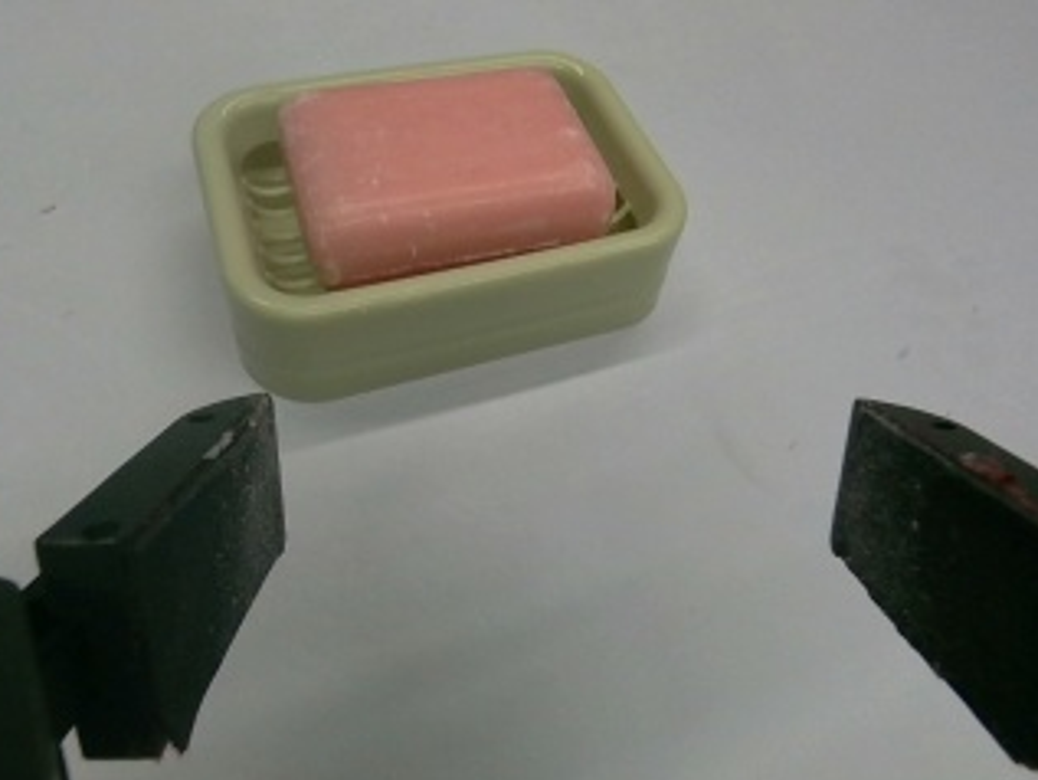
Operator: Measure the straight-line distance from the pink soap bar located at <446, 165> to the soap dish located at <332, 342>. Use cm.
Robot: 5.1
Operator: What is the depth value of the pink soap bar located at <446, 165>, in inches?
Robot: 6.7
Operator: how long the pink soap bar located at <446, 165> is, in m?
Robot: 0.074
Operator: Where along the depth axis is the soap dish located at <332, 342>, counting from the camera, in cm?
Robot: 16.8
